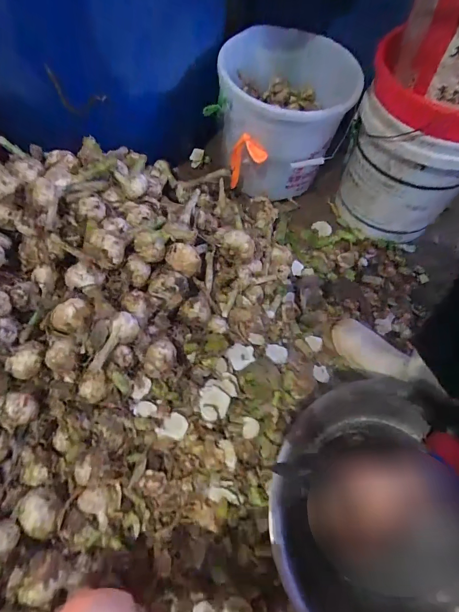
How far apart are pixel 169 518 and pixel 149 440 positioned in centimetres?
11.2

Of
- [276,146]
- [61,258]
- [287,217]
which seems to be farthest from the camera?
[287,217]

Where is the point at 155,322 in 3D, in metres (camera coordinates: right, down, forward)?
(-0.111, 0.025, 0.525)

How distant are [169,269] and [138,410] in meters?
0.209

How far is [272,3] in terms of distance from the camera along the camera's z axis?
2.020 feet

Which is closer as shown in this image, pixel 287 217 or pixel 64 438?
pixel 64 438

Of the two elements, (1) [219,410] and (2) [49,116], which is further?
(2) [49,116]

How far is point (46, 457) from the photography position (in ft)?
1.545

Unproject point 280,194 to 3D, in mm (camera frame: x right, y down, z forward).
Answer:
(114, -246, 775)

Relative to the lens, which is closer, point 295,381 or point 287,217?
point 295,381

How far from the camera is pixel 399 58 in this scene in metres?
0.576

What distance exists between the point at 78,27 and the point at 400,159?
1.843ft

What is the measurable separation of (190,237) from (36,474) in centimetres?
38.0

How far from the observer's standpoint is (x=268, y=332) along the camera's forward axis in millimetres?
600

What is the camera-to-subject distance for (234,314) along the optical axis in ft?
1.938

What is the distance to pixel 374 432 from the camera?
527 mm

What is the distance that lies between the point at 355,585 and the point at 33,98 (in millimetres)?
1022

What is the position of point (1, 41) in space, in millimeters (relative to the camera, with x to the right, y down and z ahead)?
(-390, -453, 600)

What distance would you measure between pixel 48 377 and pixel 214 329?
0.246 metres

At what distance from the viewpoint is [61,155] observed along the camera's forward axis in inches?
23.14

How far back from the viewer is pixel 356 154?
0.699 meters

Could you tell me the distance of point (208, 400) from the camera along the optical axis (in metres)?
0.504

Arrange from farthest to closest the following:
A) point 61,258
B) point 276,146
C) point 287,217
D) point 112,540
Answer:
1. point 287,217
2. point 276,146
3. point 61,258
4. point 112,540
